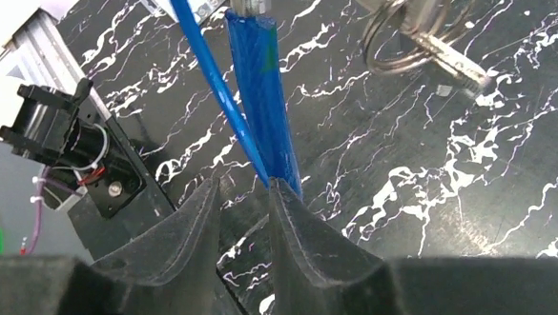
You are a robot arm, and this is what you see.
<question>What's the z-distance of pixel (305, 307) from the camera in mm?</question>
<answer>62 millimetres</answer>
<question>depth check: pixel (368, 233) vs pixel (74, 42), which is farther</question>
<answer>pixel (74, 42)</answer>
<question>What's the depth of pixel (554, 26) in this frame in mm?</question>
<answer>412 millimetres</answer>
<question>Tell me how far it is between pixel (368, 233) and pixel (305, 307). Measure in mm.</question>
<answer>361 millimetres</answer>
<question>Is pixel (165, 51) less than 200 millimetres away from where the picture was taken?</question>
<answer>no</answer>
